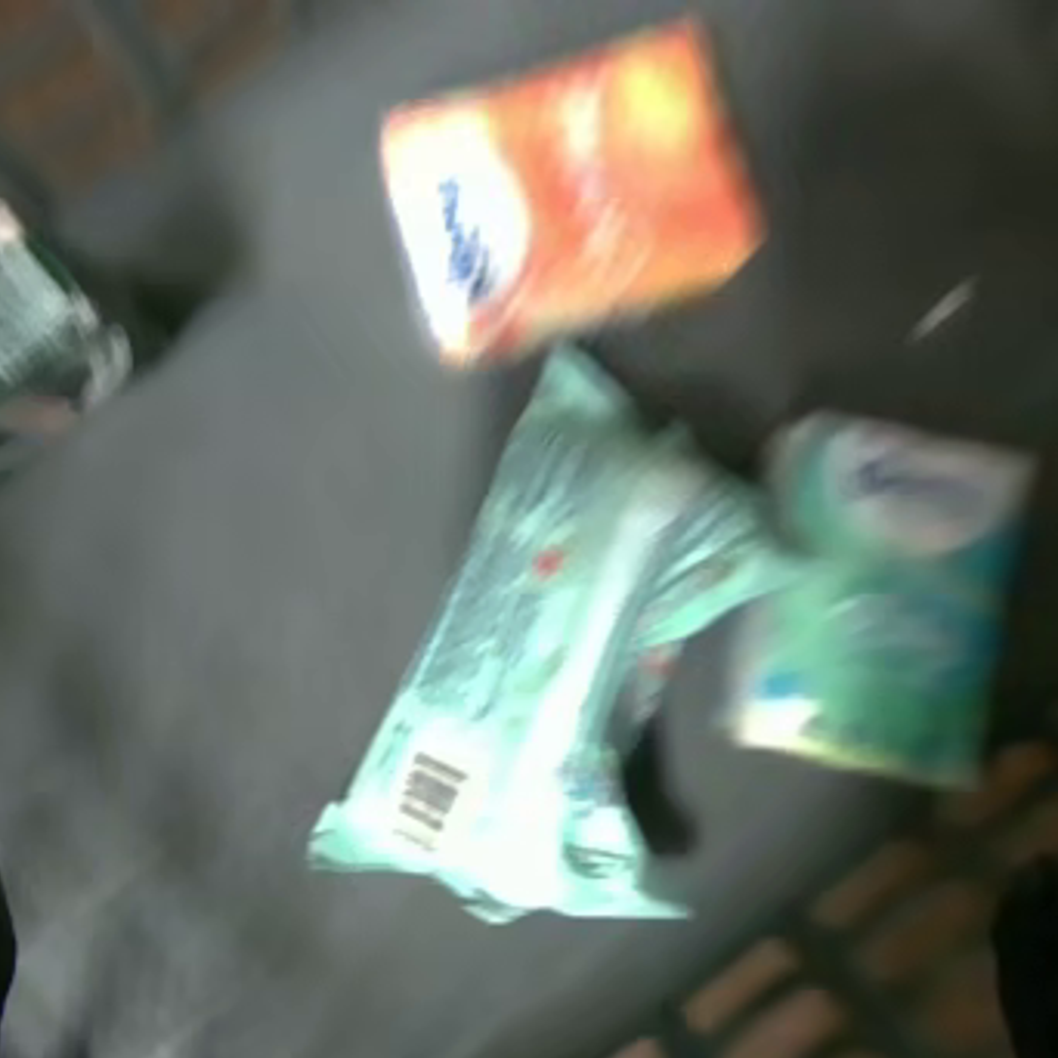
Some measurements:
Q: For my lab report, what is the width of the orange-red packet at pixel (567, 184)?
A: 7.5 centimeters
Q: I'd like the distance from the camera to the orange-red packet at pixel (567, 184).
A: 21.8 centimeters
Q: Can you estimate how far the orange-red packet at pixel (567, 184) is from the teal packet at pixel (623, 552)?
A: 8.1 centimeters
